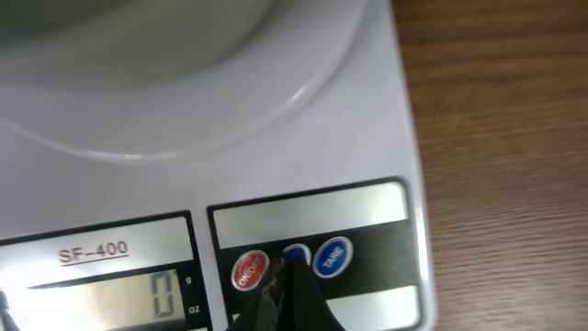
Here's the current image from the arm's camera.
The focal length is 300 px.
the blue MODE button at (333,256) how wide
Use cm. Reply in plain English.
The real width of the blue MODE button at (333,256) is roughly 1.2 centimeters.
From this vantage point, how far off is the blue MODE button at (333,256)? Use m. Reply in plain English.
The blue MODE button at (333,256) lies at roughly 0.103 meters from the camera.
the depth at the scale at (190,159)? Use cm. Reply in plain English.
Seen from the camera, the scale at (190,159) lies at a depth of 9.9 centimeters.
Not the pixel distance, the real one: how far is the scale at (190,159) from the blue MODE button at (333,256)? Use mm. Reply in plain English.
The straight-line distance between the scale at (190,159) and the blue MODE button at (333,256) is 59 millimeters.
